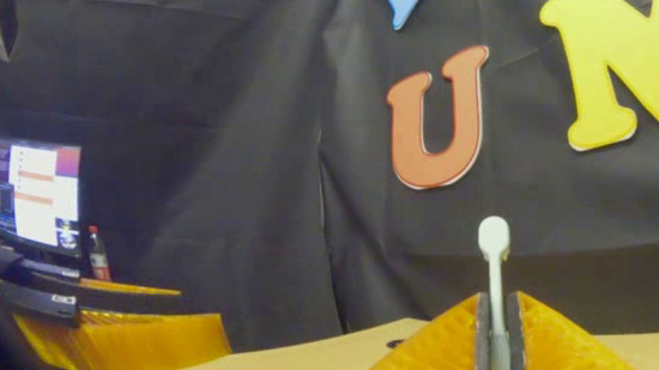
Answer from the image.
(1) The spot at (580,4) or the spot at (296,105): which one is nearer the camera?
Solution: the spot at (580,4)
(2) camera distance: the spot at (297,46) less than the spot at (496,22)? Return a boolean.
Solution: false
(3) Compute the depth of the spot at (367,341) in camera coordinates. Give it in cm.
Solution: 73.6 centimeters
(4) what depth is the spot at (648,13) at
Give it in cm.
Solution: 35.5 centimeters
(5) Report the point-to-point distance between the spot at (430,53) and the spot at (297,46). Give it in cm.
Solution: 64.0 centimeters
(6) Guess how far the spot at (430,53) is from the lens. Give it in cm.
Solution: 86.0 centimeters
(7) The spot at (648,13) and the spot at (296,105): distance (cm)?
Solution: 108.6 centimeters
